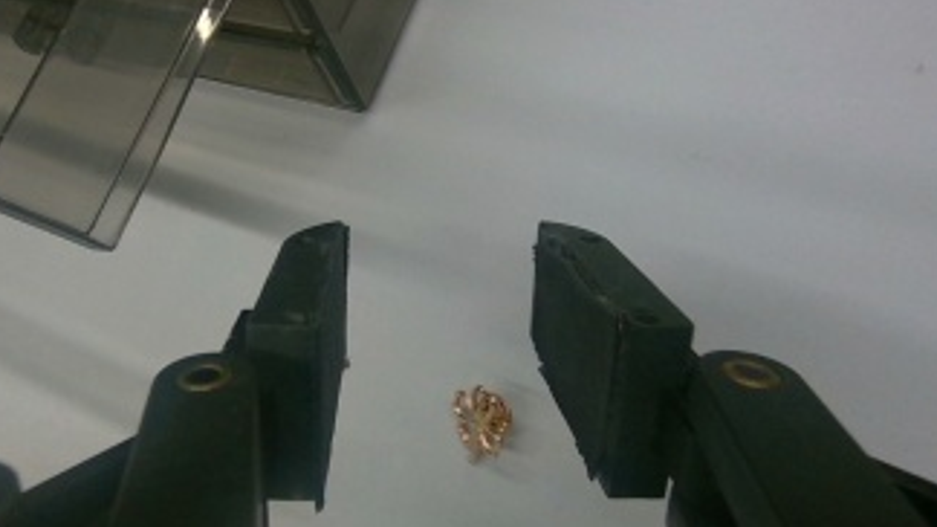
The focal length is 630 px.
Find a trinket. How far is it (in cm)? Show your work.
Location: (484, 418)
Opposite edges: (474, 386), (494, 456)
Span in pixels = sqrt((494 - 474)**2 + (456 - 386)**2) = 73 px
True span ~ 1.7 cm
Distance from the camera = focal length * true span / span in pixels = 630 * 1.7 / 73 = 14.7 cm
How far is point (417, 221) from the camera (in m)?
0.184
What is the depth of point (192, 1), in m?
0.132
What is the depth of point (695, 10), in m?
0.184
